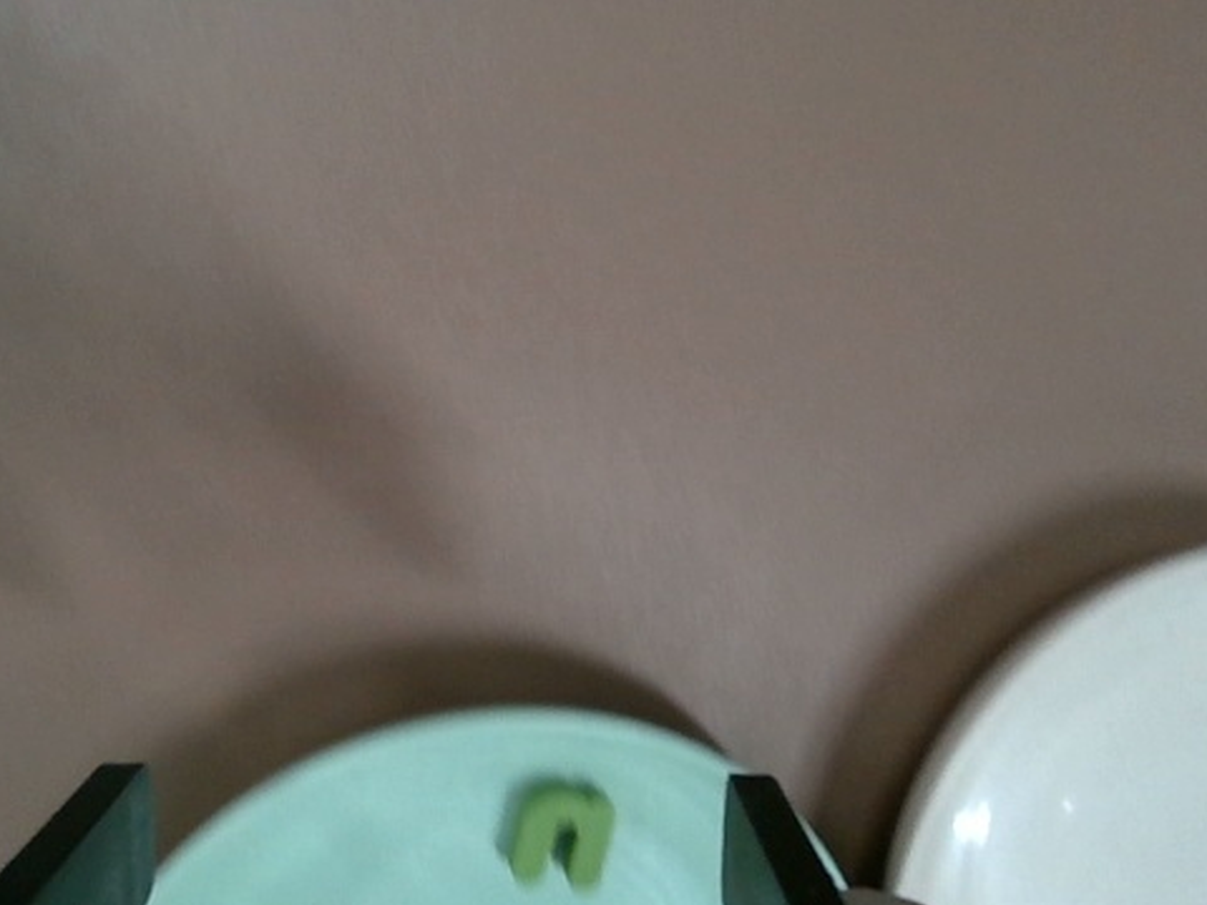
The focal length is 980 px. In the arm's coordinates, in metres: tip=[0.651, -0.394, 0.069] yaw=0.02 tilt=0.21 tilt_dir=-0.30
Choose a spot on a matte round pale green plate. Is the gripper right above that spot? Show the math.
Matte round pale green plate: pixel (355, 878)
Where the gripper would land: (395, 659)
Gap right in the image: about -0.012 m
Gap up in the image: about -0.054 m
Image right, in the arm's axes = (cos(yaw), sin(yaw)) = (cos(0.02), sin(0.02)) = (1.000, 0.020)
Image up, in the arm's axes = (-sin(yaw), cos(yaw)) = (-0.020, 1.000)
Move = gap right * image right + gap up * image up = -0.012 * (1.000, 0.020) + (-0.054) * (-0.020, 1.000) = (-0.011, -0.054) m
New position = tip + move = (0.651, -0.394) + (-0.011, -0.054) = (0.640, -0.448) m
Distance to move = sqrt((-0.011)^2 + (-0.054)^2) = 0.055 m
Lined up (within 0.02 m)? 0.055 >= 0.02, so no
